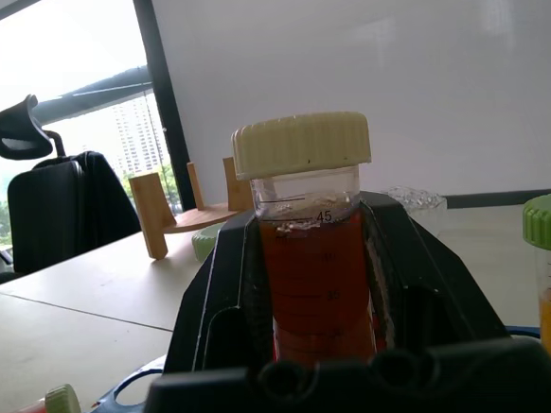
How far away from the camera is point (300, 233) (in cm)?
8.2

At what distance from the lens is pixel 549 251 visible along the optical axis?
120 mm

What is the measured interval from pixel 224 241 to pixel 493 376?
0.05m

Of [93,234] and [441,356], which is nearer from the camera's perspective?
[441,356]

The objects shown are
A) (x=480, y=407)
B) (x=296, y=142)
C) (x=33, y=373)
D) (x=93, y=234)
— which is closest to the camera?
(x=480, y=407)

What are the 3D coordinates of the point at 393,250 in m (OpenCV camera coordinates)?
(0.022, 0.008, 0.070)

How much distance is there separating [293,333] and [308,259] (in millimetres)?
19

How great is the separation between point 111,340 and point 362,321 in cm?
34.4

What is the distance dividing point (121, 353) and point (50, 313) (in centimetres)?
19.8

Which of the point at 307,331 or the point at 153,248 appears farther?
the point at 153,248

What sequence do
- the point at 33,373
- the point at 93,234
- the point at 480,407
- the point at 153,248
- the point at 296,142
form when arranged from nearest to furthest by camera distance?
the point at 480,407 → the point at 296,142 → the point at 33,373 → the point at 153,248 → the point at 93,234

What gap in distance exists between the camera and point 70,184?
991 millimetres

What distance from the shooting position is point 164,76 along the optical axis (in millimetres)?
1042

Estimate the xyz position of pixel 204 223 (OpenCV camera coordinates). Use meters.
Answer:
(-0.113, 0.027, 0.596)

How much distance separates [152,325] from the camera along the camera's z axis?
1.245ft

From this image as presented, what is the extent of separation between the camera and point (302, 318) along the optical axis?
0.09m

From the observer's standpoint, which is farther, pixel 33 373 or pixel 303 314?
pixel 33 373

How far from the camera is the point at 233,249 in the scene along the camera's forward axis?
3.09 inches

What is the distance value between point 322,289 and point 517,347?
39 mm

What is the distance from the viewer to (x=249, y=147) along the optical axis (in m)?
0.08

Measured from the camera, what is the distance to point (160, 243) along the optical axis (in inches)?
24.57

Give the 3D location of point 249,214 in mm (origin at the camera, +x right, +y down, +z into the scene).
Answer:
(-7, 2, 95)

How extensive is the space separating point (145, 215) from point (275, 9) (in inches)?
19.72
